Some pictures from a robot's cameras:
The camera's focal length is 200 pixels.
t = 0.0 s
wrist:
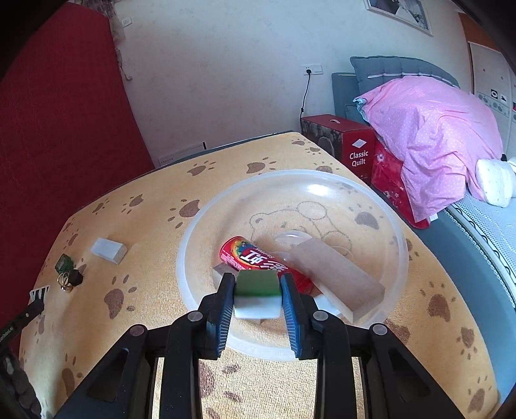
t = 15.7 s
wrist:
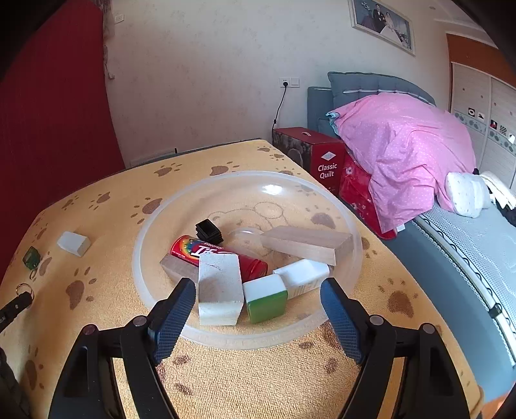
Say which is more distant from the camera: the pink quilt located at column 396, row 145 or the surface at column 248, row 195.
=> The pink quilt located at column 396, row 145, it's more distant.
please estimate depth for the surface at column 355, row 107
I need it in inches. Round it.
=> Somewhere near 46 in.
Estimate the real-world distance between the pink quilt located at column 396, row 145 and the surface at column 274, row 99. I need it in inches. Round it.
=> 39 in
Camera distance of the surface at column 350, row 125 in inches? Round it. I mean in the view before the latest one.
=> I'd say 41 in.
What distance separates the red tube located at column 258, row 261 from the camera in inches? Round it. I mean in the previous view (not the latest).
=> About 7 in from the camera.
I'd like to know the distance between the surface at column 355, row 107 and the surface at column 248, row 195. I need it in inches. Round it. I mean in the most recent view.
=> It's about 56 in.
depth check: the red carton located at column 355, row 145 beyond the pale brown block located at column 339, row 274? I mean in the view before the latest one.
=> yes
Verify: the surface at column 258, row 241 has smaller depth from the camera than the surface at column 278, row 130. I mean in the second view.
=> yes
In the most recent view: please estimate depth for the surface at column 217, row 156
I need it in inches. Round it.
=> Estimated at 17 in.
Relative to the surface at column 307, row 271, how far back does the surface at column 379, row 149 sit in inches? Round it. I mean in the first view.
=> Estimated 36 in.
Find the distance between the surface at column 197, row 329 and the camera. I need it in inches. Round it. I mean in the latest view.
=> The surface at column 197, row 329 sits about 4 in away.
